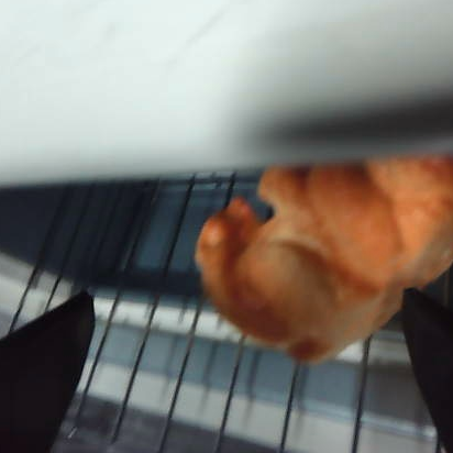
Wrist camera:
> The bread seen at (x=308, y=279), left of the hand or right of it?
right
